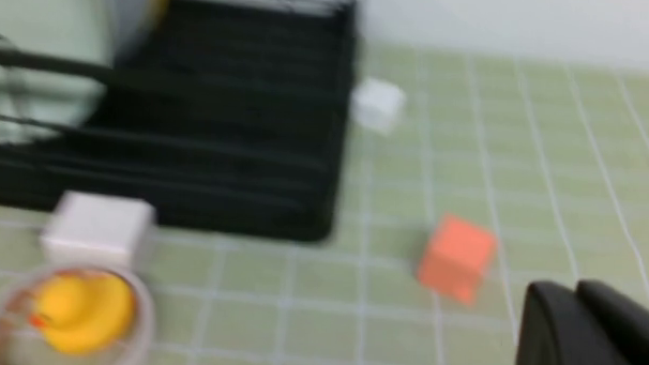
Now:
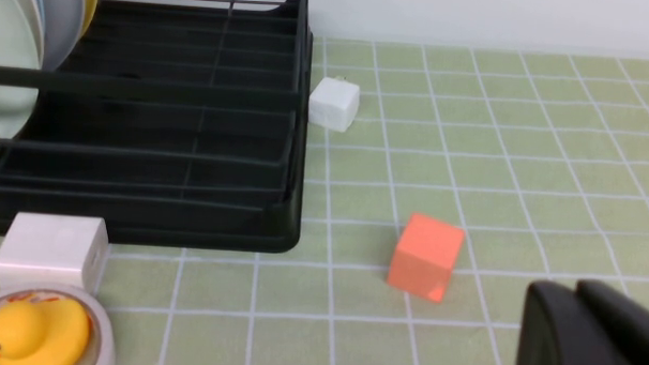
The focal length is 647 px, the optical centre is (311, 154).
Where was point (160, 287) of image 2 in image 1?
[200, 270]
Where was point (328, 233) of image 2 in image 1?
[363, 230]
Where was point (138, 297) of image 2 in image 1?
[180, 277]
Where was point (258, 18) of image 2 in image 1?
[311, 20]
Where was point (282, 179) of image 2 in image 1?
[319, 176]
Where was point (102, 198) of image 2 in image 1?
[151, 184]
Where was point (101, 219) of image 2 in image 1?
[149, 203]
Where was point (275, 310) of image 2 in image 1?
[307, 299]
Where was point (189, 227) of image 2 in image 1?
[230, 215]
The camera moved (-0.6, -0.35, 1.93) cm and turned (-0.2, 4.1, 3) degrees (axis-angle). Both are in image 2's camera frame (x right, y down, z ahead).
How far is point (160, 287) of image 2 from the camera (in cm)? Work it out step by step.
In image 1: (200, 270)
Lens distortion: small
With the camera's turn undone = (200, 270) rotated by (0.2, -4.1, -3) degrees = (158, 276)
Parallax in y = 276 - 287 = -11 px
Pixels from centre = 276 - 154 = 122 px
Depth = (focal length · move down - pixels from centre · move ahead) / parallax = (647 · (-0.35) - 122 · 1.93) / (-11) = (-226.45 - 235.46) / (-11) = -461.91 / (-11) = 42.0 cm
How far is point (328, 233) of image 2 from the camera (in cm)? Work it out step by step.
In image 1: (363, 230)
Lens distortion: small
With the camera's turn undone = (363, 230) rotated by (0.2, -4.1, -3) degrees = (320, 226)
Parallax in x = 320 - 328 = -8 px, too small to triangulate
Depth by eye ≈ 47.2 cm
